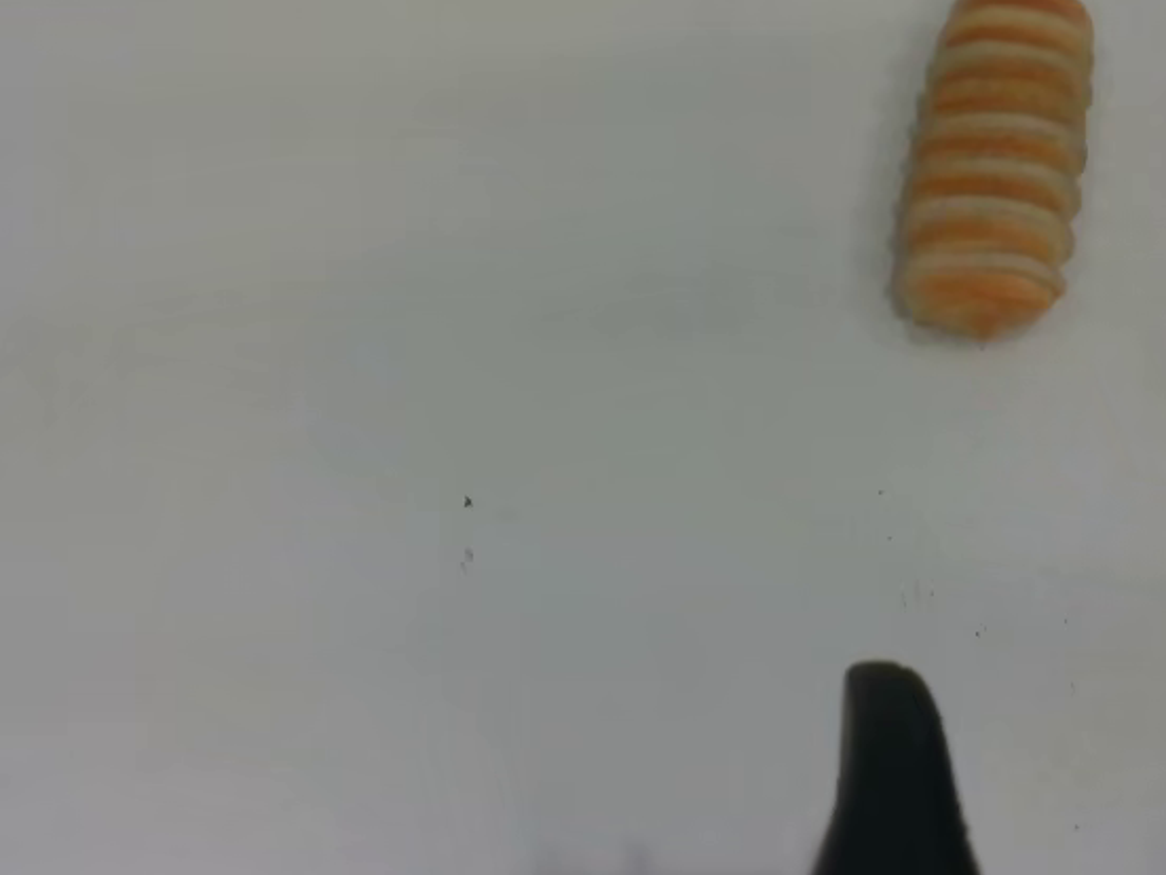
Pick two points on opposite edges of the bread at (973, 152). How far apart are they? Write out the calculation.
Actual size ≈ 6.2 cm
Edges: (915, 142), (1080, 172)
Size in the image = √((1080 − 915)² + (172 − 142)²) = 168 px
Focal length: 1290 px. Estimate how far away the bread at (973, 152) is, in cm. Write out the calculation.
Depth = focal length × actual size ÷ size in the image = 1290 × 6.2 ÷ 168 = 47.6 cm
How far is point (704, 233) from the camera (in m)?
0.515
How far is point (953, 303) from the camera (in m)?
0.473
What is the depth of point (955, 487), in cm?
47.9
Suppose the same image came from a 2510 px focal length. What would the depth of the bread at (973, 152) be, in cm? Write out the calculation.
Depth = focal length × actual size ÷ size in the image = 2510 × 6.2 ÷ 168 = 92.6 cm
